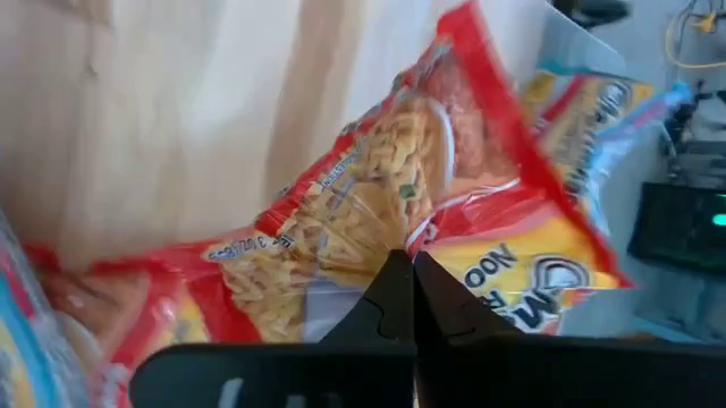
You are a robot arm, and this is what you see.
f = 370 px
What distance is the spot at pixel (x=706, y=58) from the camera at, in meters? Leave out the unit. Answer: 2.015
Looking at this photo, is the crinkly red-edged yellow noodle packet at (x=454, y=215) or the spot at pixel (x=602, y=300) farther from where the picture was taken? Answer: spot at pixel (x=602, y=300)
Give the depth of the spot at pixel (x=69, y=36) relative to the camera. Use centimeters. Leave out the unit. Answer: 17.5
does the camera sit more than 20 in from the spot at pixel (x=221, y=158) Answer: No.
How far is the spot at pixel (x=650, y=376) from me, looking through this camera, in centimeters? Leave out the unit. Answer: 3.5
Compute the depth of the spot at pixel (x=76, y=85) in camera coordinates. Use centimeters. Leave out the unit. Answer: 17.9
